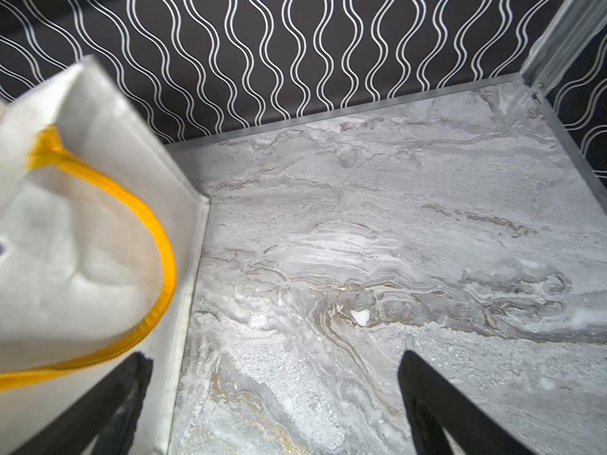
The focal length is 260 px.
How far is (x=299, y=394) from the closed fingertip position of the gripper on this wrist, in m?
0.236

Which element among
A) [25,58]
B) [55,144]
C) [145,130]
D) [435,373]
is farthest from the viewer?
[25,58]

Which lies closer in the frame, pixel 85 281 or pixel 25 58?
pixel 85 281

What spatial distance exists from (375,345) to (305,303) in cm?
9.1

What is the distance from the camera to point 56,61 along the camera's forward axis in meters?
0.358

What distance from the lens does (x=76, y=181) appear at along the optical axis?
205mm

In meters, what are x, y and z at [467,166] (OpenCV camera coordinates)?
(0.232, -0.082, 0.391)

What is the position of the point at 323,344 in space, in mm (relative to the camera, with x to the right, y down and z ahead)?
(21, 130, 312)

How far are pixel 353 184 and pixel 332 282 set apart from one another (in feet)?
0.479

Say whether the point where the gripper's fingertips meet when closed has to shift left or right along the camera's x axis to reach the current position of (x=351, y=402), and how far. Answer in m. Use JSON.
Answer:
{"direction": "right", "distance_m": 0.060}

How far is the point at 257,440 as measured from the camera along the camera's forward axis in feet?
0.917

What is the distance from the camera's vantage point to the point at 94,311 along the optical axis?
0.222 meters

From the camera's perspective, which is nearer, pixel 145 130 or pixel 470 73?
pixel 145 130

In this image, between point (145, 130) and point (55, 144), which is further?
point (145, 130)

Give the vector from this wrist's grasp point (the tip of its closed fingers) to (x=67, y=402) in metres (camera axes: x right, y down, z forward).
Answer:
(-0.193, 0.091, 0.104)

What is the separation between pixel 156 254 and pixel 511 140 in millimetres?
509

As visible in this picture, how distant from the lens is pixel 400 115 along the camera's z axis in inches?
17.63

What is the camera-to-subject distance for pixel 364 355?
303mm

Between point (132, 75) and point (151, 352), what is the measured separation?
16.26 inches

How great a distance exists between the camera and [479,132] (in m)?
0.414

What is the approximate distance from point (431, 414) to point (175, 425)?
32.9cm

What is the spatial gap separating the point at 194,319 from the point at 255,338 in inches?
3.64

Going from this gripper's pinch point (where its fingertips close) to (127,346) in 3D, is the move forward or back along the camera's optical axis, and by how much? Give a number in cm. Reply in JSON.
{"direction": "forward", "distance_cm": 14.2}

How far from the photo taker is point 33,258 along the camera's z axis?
0.178 metres

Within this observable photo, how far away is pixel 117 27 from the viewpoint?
0.344 meters

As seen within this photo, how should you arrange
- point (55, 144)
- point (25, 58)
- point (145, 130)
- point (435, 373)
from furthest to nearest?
1. point (25, 58)
2. point (145, 130)
3. point (55, 144)
4. point (435, 373)

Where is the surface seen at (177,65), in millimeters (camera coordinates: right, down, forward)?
(-213, -255, 405)
